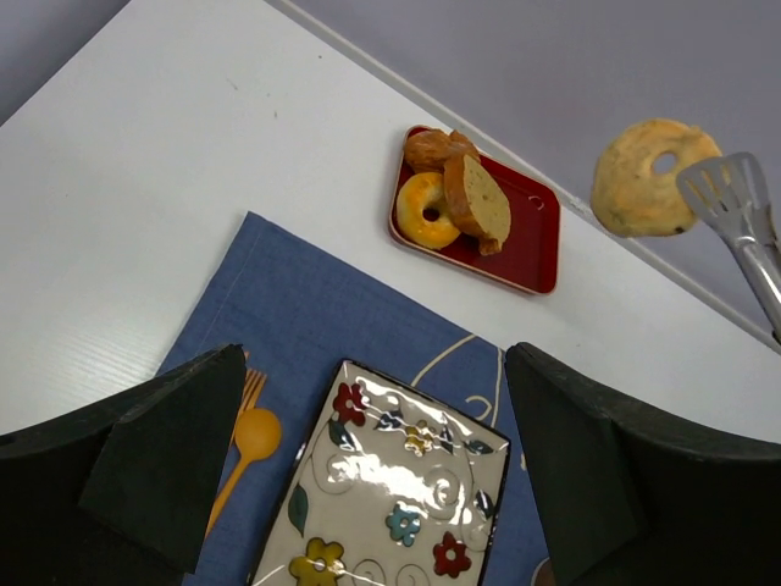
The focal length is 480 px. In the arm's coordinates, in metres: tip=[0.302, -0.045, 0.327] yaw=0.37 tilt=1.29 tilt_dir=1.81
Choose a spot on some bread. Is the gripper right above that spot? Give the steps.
Bread: at (641, 177)
Going straight down, the gripper lands at: (237, 437)
Offset right in the image ≈ 0.299 m
Offset up in the image ≈ 0.220 m
Image right, in the arm's axes = (cos(yaw), sin(yaw)) = (cos(0.37), sin(0.37)) = (0.932, 0.362)
Image up, in the arm's axes = (-sin(yaw), cos(yaw)) = (-0.362, 0.932)
Move = offset right * image right + offset up * image up = 0.299 * (0.932, 0.362) + 0.220 * (-0.362, 0.932) = (0.199, 0.313) m
Target = tip + move = (0.302, -0.045) + (0.199, 0.313) = (0.501, 0.268) m
Distance to move = sqrt(0.199^2 + 0.313^2) = 0.371 m
Lined up (within 0.02 m)? 0.371 >= 0.02, so no
